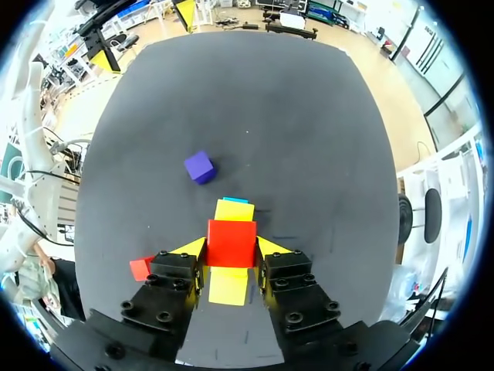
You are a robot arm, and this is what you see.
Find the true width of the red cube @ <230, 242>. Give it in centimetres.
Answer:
That'd be about 3.1 centimetres.
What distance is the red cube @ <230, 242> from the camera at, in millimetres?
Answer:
99 millimetres from the camera.
